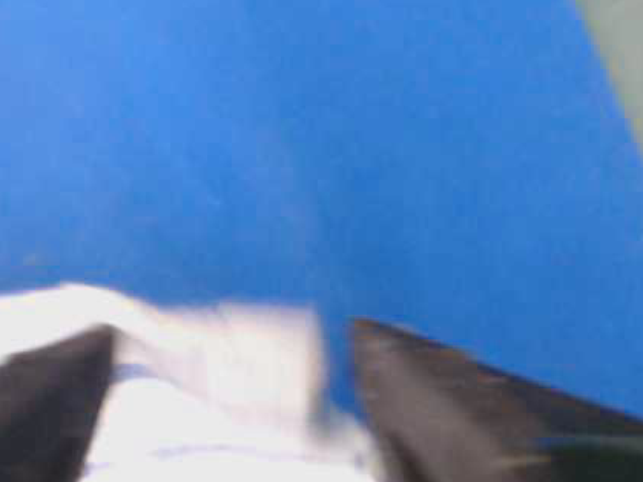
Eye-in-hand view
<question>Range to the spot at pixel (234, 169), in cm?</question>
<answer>Depth: 26.6cm.</answer>
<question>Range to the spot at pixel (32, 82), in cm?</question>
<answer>Depth: 27.0cm.</answer>
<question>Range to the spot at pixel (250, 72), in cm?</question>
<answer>Depth: 27.8cm.</answer>
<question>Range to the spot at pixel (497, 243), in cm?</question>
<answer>Depth: 26.5cm.</answer>
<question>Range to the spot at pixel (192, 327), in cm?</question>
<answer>Depth: 24.9cm.</answer>
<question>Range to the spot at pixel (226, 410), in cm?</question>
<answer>Depth: 24.2cm.</answer>
